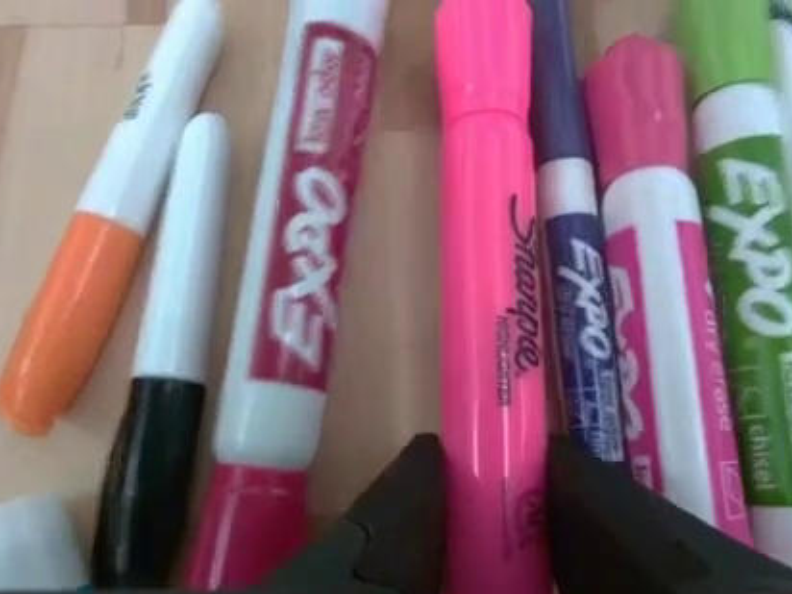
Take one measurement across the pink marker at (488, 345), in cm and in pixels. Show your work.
True size: about 1.6 cm
Edges: (443, 346), (541, 345)
Size in the image = sqrt((541 - 443)^2 + (346 - 345)^2) = 98 px
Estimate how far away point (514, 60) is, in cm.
10.9
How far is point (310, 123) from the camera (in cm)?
10.7
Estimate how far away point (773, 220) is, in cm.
10.7
